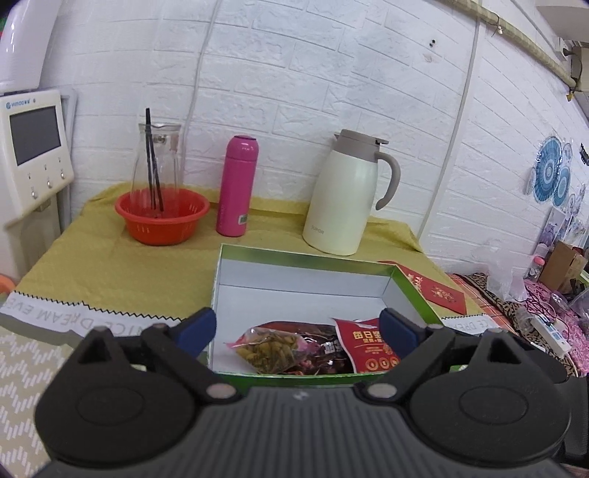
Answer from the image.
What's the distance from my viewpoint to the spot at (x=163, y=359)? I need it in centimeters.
6.9

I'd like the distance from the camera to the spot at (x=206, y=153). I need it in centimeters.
53.6

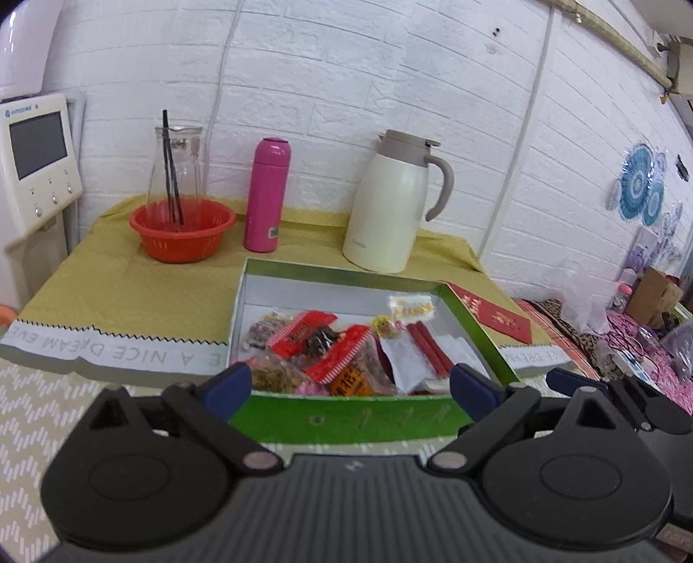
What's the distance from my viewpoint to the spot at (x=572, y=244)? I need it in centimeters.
87.2

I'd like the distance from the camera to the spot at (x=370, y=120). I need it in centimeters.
56.2

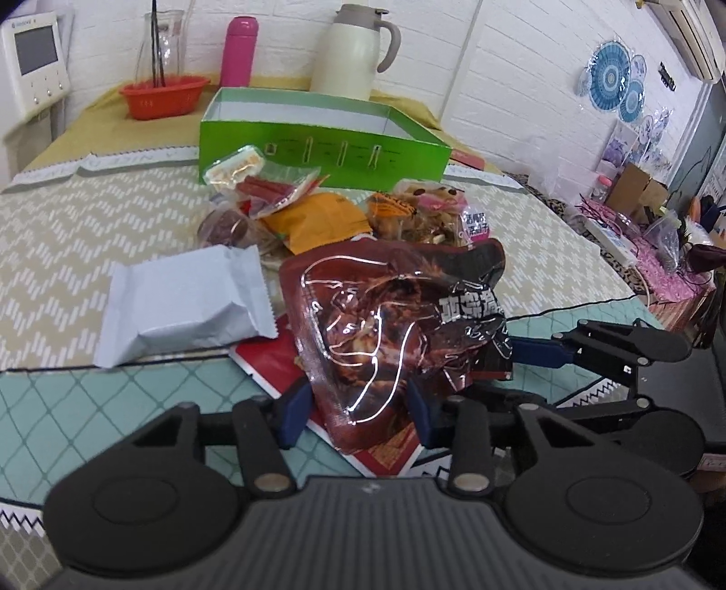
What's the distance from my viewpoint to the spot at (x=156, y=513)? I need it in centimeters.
4.2

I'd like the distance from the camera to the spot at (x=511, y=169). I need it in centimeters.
102.9

